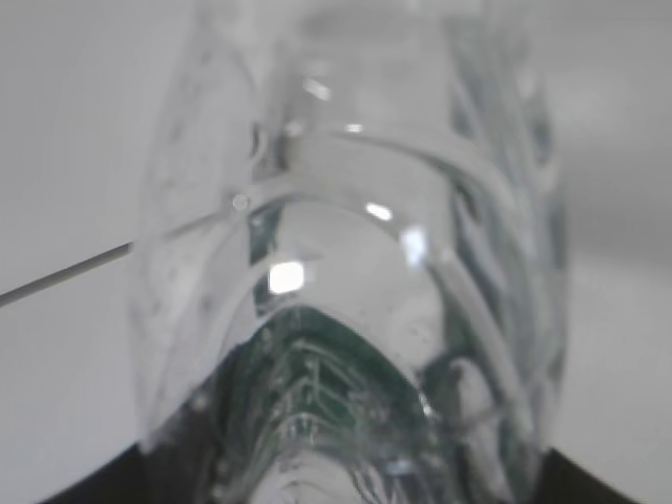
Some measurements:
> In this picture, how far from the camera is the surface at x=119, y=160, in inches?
Around 14.1 in.
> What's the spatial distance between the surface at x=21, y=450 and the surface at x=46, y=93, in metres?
About 0.241 m, straight-line.
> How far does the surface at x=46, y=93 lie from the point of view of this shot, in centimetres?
32.7 cm, roughly.
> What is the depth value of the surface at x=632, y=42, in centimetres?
The camera is 21.4 cm from the surface at x=632, y=42.
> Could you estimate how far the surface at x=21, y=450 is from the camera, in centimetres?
It's roughly 35.7 cm from the lens.
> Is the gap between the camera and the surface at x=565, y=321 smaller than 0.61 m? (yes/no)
yes
